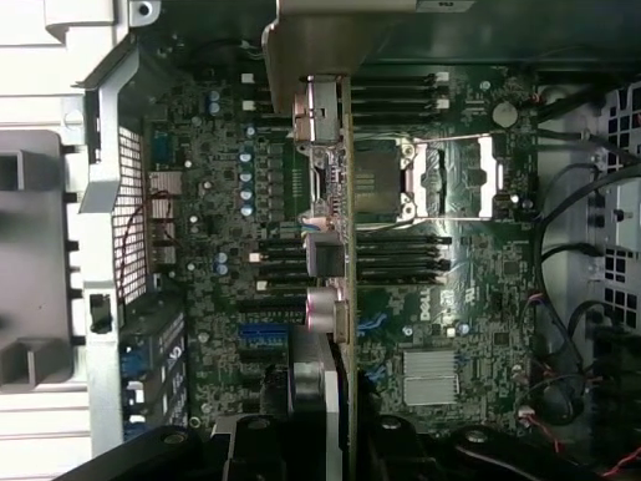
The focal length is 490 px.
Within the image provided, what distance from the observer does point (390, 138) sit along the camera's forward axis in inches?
15.34

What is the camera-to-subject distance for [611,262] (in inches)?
16.34

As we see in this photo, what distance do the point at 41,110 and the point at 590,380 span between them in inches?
18.84

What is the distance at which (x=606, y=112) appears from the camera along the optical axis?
16.32 inches

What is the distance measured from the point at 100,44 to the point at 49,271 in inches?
9.15

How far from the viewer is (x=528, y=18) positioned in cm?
28.0

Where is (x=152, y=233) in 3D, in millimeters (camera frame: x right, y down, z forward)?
(-127, -5, 363)

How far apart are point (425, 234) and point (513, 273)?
8.1 cm

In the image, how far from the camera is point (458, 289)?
406 millimetres

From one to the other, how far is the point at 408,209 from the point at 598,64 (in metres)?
0.187

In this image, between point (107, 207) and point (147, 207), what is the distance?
120 millimetres

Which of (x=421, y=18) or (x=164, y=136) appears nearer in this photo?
(x=421, y=18)

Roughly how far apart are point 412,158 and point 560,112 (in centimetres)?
13.4

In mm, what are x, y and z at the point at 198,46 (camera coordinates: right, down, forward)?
(-81, -128, 320)

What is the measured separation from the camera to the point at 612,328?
372mm

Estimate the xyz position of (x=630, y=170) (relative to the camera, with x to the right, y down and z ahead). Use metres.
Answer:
(0.207, -0.047, 0.335)

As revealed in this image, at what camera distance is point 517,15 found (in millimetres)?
275

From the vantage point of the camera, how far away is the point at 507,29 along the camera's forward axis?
30.7 cm

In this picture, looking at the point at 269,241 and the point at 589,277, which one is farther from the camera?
the point at 589,277

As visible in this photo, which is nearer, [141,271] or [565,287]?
[141,271]

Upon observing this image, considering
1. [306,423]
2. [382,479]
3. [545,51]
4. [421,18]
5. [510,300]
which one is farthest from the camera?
[510,300]

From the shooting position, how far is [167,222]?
366mm

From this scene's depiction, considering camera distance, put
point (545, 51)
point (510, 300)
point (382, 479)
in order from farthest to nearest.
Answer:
point (510, 300), point (545, 51), point (382, 479)
